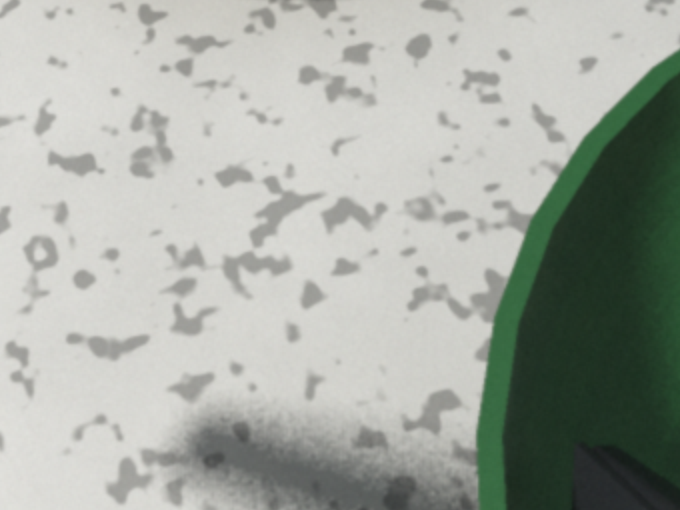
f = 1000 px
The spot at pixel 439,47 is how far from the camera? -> The depth is 0.22 meters.
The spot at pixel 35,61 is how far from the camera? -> The depth is 0.22 meters.
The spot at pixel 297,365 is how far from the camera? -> The depth is 0.18 meters.
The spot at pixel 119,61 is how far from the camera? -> The depth is 0.22 meters.
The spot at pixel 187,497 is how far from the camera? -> The depth is 0.17 meters.
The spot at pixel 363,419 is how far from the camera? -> The depth is 0.18 meters.
